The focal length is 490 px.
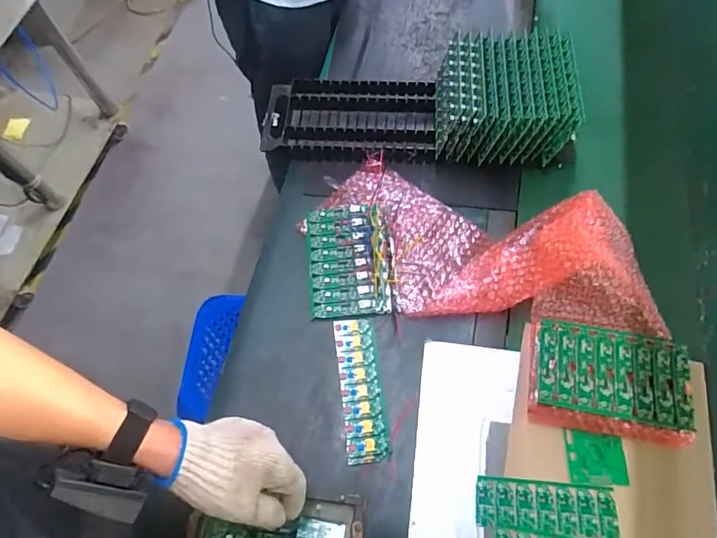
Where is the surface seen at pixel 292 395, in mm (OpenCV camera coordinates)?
(-81, 155, 595)

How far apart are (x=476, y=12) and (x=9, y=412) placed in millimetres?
878

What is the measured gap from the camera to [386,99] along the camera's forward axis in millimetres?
759

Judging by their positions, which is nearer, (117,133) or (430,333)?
(430,333)

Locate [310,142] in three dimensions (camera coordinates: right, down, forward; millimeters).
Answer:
(-72, -189, 726)

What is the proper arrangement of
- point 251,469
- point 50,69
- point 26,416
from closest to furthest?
point 26,416, point 251,469, point 50,69

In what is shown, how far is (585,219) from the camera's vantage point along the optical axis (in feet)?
2.043

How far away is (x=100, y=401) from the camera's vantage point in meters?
0.393

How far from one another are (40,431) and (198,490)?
0.420 feet

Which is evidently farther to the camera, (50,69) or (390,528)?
(50,69)

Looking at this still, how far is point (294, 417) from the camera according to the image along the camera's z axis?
58.4cm

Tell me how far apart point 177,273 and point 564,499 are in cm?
130.7

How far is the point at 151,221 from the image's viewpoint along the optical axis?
64.17 inches

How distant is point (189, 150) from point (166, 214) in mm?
270

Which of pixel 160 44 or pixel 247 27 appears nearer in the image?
pixel 247 27

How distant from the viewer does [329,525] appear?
52.1cm

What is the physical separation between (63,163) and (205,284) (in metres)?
0.611

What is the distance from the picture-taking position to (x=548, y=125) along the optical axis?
2.052ft

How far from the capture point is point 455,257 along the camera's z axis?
0.650m

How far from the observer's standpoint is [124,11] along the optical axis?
1.839 meters

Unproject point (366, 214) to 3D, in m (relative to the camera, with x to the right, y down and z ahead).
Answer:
(0.011, -0.076, 0.675)

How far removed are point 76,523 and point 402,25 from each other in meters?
0.848

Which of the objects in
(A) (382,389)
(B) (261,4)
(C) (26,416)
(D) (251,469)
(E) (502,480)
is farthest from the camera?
(B) (261,4)
